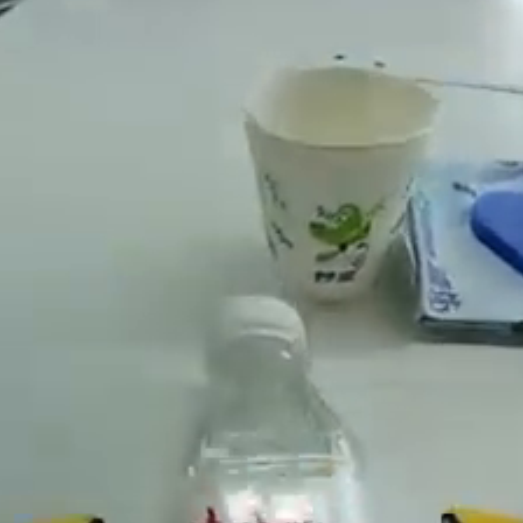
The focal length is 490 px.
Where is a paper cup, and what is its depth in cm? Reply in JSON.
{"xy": [332, 162], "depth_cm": 15.1}
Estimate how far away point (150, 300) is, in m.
0.211
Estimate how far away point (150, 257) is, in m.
0.228
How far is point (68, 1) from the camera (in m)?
0.612
